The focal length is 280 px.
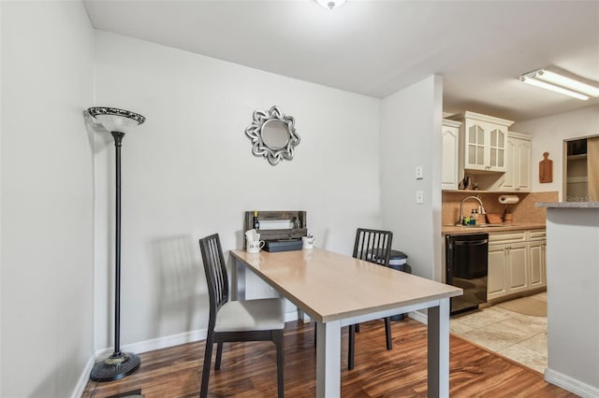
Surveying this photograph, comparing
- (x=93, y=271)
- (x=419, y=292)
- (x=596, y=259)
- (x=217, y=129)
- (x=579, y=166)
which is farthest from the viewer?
(x=579, y=166)

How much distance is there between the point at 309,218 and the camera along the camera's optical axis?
2.76 m

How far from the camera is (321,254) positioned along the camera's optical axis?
2.22 metres

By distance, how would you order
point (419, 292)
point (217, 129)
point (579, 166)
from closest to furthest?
point (419, 292)
point (217, 129)
point (579, 166)

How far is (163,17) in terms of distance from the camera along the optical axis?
1841 mm

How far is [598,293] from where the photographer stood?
5.11ft

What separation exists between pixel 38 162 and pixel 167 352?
1.61 meters

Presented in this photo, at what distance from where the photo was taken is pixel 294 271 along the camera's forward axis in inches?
65.2

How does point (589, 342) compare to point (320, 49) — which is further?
point (320, 49)

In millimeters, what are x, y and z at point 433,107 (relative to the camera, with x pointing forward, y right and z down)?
(2549, 1224, -832)

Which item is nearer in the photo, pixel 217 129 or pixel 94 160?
pixel 94 160

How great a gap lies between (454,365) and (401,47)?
2356mm

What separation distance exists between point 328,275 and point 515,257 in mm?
2952

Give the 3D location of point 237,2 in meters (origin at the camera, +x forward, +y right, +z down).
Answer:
(1.69, -0.38, -1.19)

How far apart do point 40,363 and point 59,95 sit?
1.18 meters

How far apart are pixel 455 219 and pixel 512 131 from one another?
1.92m

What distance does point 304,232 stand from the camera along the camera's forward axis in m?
2.62

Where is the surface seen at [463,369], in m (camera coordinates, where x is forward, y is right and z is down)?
(1.88, 1.11, 1.15)

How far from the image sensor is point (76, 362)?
5.14 feet

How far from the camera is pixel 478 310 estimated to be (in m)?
3.01

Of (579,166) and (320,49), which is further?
(579,166)

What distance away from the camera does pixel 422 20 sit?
72.3 inches

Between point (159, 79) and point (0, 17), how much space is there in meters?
1.36
